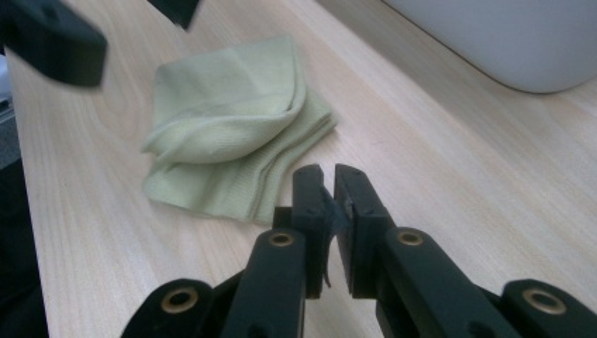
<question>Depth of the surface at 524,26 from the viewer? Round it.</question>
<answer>0.12 meters</answer>
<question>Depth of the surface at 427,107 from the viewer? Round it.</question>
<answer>0.16 meters</answer>
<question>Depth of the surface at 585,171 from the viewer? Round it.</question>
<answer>0.13 meters</answer>
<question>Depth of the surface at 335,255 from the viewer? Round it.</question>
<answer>0.12 meters</answer>
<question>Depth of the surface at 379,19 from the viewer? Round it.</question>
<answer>0.19 meters</answer>
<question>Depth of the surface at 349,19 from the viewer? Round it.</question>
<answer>0.19 meters</answer>
